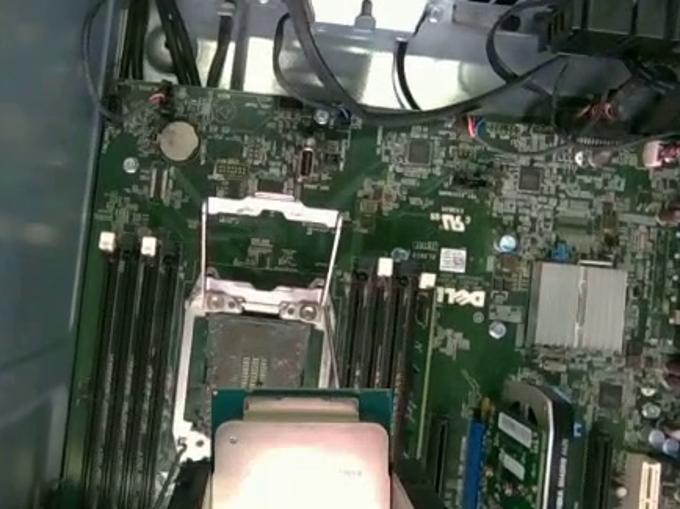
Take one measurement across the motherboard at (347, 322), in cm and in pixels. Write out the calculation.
True size ≈ 30.3 cm
Edges: (83, 302), (676, 348)
Apparent size = √((676 − 83)² + (348 − 302)²) = 595 px
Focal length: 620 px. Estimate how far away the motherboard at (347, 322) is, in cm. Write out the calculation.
Distance = focal length × true size / apparent size = 620 × 30.3 / 595 = 31.6 cm
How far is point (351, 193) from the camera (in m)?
0.318
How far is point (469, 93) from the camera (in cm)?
33.4
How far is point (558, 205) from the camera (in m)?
0.318
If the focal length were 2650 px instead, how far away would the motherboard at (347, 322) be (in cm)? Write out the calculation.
Distance = focal length × true size / apparent size = 2650 × 30.3 / 595 = 134.9 cm
